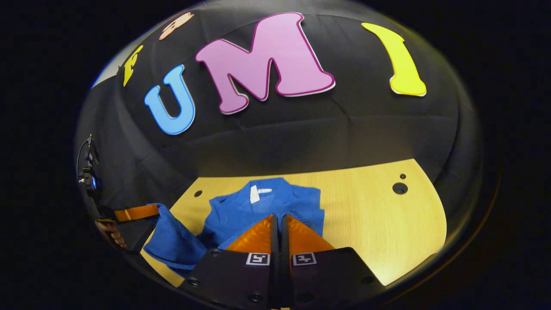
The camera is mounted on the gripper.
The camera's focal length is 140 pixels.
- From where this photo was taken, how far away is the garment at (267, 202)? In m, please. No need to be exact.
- 0.43m
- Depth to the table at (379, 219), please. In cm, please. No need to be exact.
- 24cm
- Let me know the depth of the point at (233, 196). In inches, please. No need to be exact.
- 20in
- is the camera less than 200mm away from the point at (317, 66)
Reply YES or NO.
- NO
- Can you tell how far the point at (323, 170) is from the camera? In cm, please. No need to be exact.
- 49cm
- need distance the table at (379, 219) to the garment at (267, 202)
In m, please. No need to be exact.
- 0.35m
